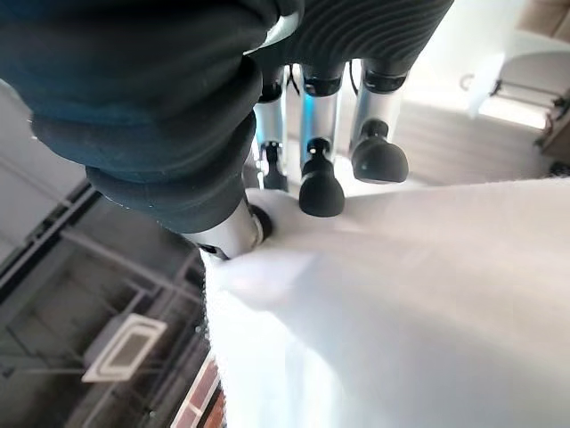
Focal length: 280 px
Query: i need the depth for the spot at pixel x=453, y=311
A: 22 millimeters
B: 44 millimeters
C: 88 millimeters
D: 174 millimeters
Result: C
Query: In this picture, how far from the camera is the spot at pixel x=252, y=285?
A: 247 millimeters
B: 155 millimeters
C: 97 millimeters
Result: C
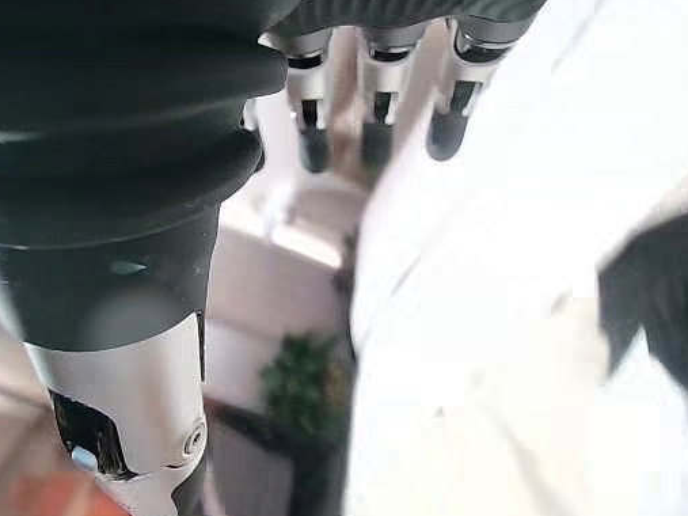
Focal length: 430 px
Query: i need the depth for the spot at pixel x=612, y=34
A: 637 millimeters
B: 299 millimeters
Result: A
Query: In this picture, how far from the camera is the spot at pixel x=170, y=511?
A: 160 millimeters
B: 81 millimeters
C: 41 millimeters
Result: B
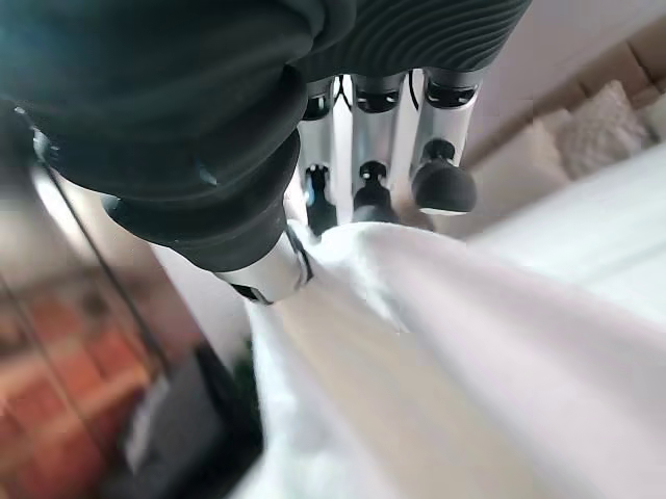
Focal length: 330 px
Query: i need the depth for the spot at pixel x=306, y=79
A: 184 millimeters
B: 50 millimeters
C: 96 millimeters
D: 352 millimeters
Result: C
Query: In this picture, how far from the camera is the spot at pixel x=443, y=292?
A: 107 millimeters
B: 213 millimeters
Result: A
